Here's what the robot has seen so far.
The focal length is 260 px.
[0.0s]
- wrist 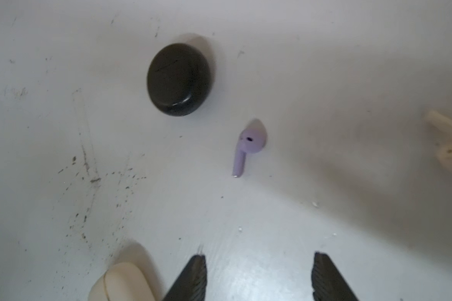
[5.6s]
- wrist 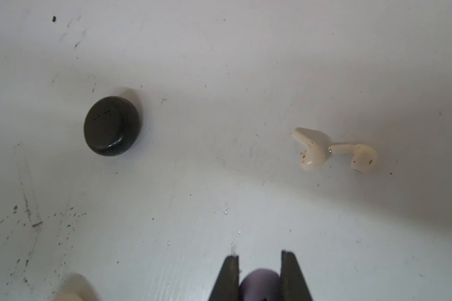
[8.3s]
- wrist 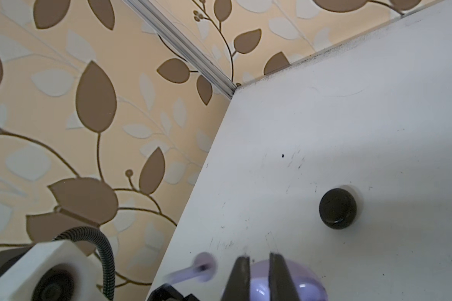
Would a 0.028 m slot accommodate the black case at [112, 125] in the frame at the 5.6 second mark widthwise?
no

